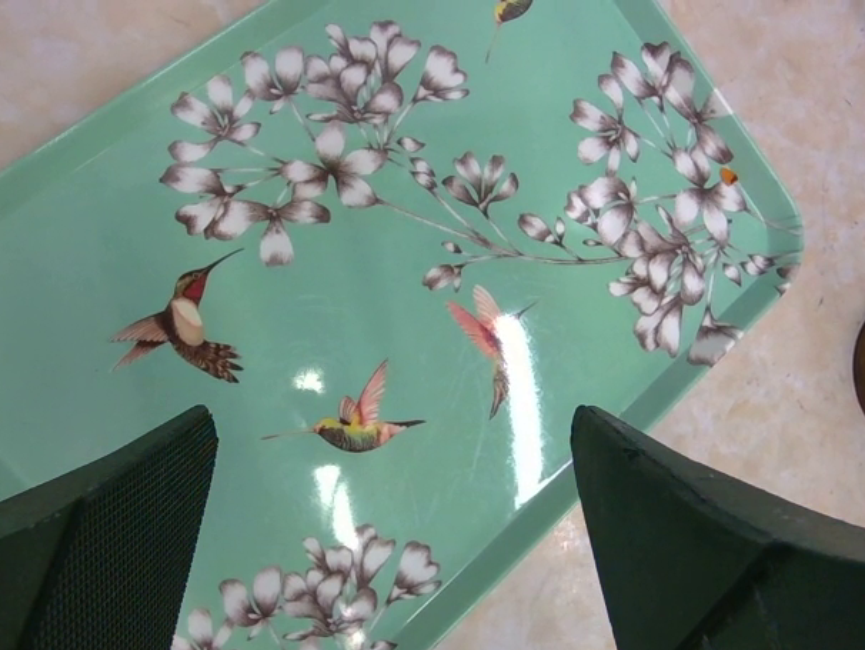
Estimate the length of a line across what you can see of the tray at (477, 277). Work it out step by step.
Real size ≈ 30.9 cm
Opposite edges: (153, 77), (566, 510)
Apparent size = sqrt((566 - 153)^2 + (510 - 77)^2) = 598 px
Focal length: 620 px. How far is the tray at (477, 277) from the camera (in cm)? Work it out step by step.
Distance from the camera = focal length * real size / apparent size = 620 * 30.9 / 598 = 32.0 cm
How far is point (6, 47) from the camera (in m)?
0.296
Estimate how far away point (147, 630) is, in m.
0.108
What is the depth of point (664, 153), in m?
0.379
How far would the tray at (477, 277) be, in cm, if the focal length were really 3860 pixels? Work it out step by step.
Distance from the camera = focal length * real size / apparent size = 3860 * 30.9 / 598 = 199.5 cm
